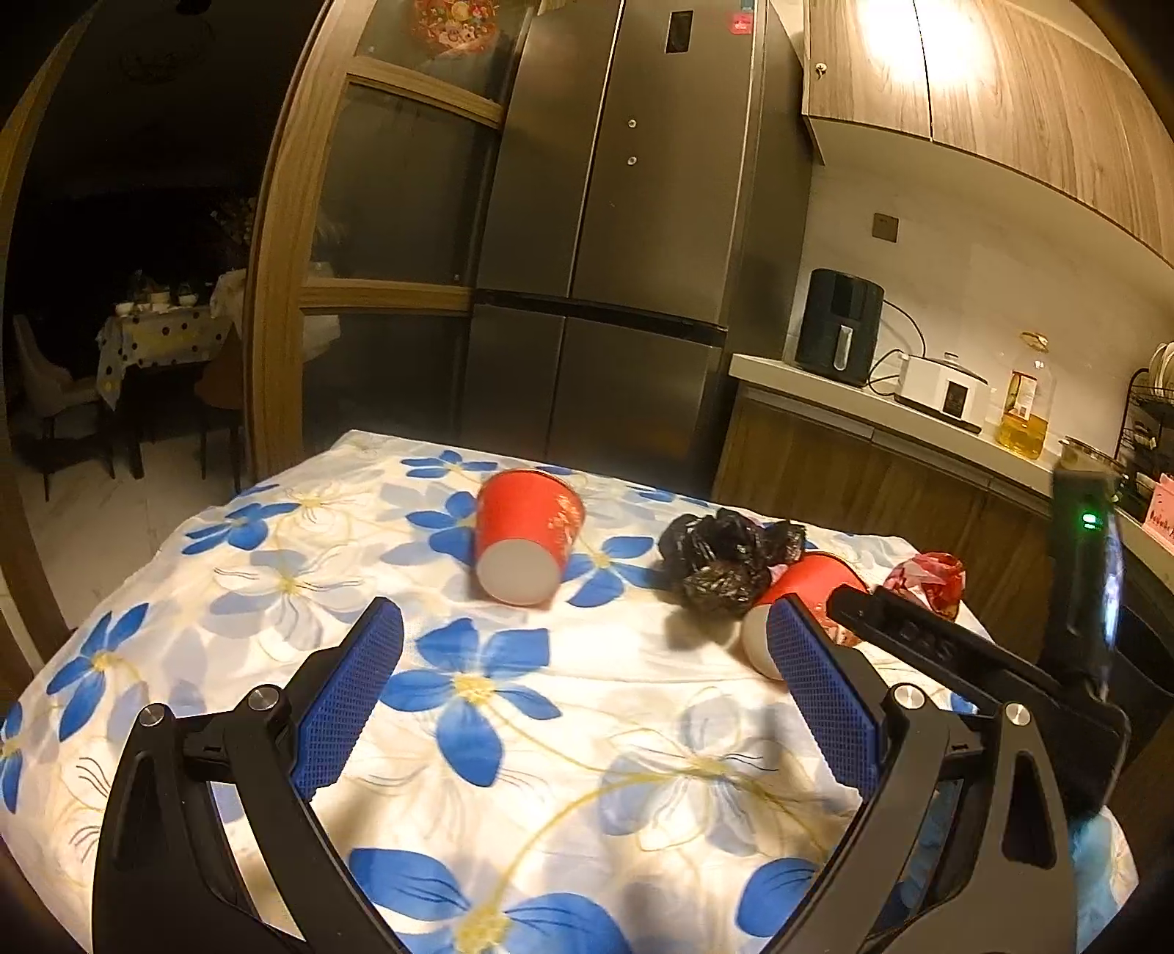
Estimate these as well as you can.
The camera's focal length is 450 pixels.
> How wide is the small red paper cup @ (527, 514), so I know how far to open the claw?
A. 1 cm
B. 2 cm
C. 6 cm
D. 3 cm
C
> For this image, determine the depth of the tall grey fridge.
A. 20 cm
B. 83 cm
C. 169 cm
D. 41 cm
B
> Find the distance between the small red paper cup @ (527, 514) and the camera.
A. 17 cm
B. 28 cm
B
